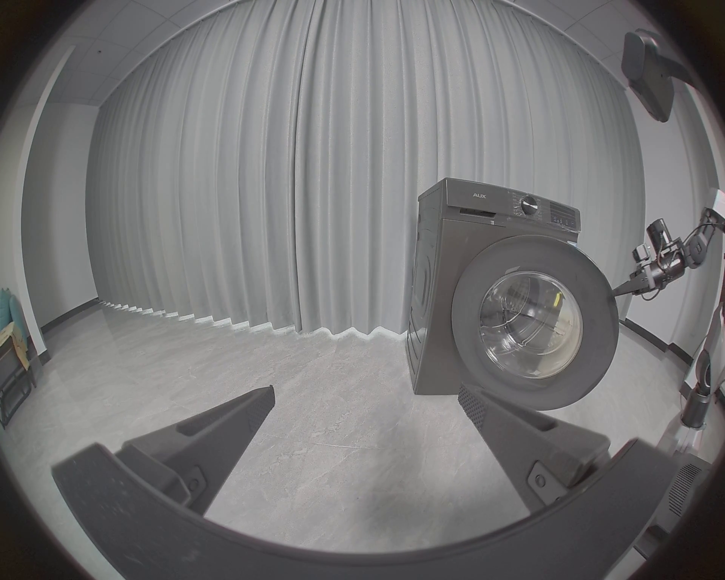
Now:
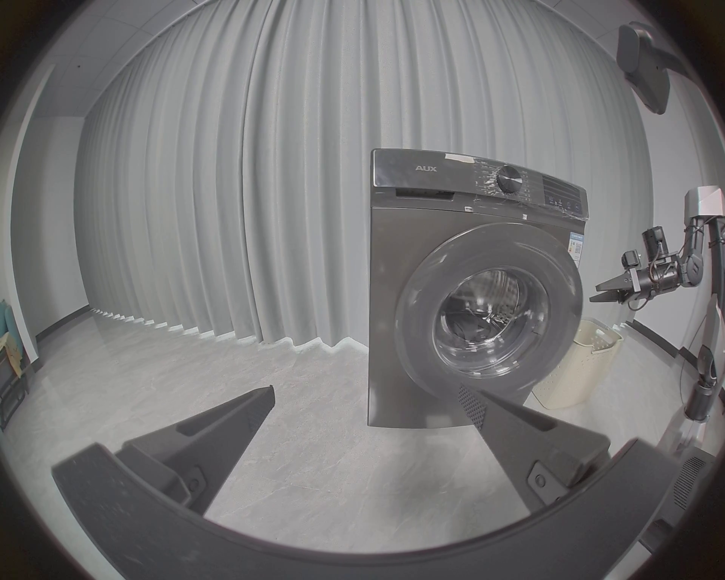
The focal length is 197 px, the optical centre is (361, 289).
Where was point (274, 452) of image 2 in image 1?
[338, 423]
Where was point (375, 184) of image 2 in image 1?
[447, 203]
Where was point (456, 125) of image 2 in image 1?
[480, 149]
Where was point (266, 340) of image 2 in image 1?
[305, 329]
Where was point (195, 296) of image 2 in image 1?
[232, 287]
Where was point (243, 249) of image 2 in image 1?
[292, 244]
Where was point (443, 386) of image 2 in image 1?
[478, 354]
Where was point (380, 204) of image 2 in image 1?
[448, 217]
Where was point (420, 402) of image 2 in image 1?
[460, 369]
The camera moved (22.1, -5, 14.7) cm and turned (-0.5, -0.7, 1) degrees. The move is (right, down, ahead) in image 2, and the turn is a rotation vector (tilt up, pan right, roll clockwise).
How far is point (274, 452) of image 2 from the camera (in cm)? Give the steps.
Same point in image 1: (338, 423)
Lens distortion: too large to triangulate
Depth: about 50.5 cm
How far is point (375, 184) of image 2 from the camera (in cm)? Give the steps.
Same point in image 1: (447, 203)
Lens distortion: too large to triangulate
Depth: about 35.3 cm
